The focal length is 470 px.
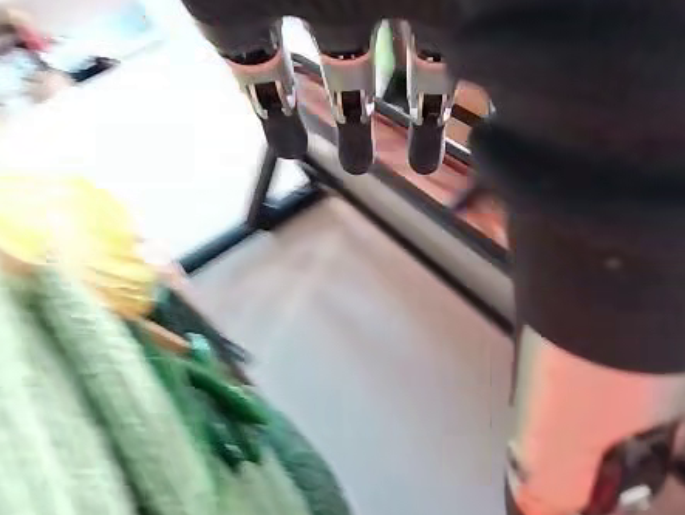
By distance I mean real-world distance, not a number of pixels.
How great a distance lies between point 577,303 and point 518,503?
5.8cm

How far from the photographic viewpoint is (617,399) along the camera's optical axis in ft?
0.207

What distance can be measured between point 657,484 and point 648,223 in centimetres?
6.3

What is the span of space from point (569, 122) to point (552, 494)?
0.071 m

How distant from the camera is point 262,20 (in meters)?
0.090

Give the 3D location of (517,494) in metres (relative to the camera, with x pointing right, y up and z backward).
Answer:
(0.036, -0.049, -0.092)

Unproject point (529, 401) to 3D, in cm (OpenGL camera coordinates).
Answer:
(3.2, -2.5, -7.6)

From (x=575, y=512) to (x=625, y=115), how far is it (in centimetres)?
7.7

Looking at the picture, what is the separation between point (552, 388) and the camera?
6.9 centimetres

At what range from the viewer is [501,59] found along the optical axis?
53 mm

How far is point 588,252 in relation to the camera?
0.176 feet

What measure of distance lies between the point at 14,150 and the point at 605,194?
266 mm

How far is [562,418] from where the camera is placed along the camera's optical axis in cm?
7.1

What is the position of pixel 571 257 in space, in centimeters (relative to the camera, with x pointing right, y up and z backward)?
(2.9, 0.0, -5.6)

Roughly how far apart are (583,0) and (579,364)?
45 millimetres

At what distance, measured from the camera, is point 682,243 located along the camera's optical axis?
0.047m

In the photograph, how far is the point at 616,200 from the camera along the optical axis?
0.161 feet

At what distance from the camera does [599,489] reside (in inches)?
3.08
